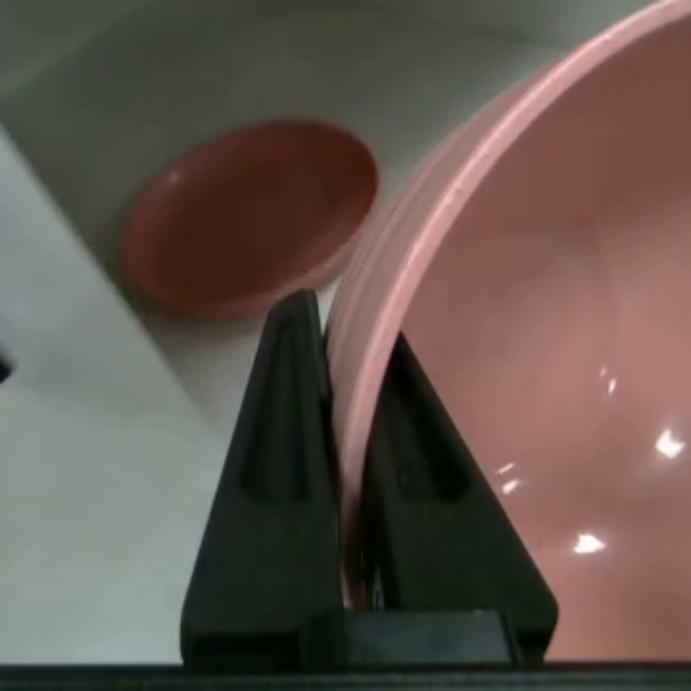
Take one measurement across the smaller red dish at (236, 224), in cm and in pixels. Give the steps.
Actual size: about 16.9 cm
Endpoints: (123, 270), (374, 170)
Apparent size = sqrt((374 - 123)^2 + (270 - 170)^2) = 270 px
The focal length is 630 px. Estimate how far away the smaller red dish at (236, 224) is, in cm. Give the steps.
Distance from the camera = focal length * actual size / apparent size = 630 * 16.9 / 270 = 39.4 cm
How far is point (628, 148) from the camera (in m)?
0.142
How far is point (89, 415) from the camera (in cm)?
19.4
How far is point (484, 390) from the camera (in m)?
0.171
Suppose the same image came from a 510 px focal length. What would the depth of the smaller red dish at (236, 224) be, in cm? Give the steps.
Distance from the camera = focal length * actual size / apparent size = 510 * 16.9 / 270 = 31.9 cm
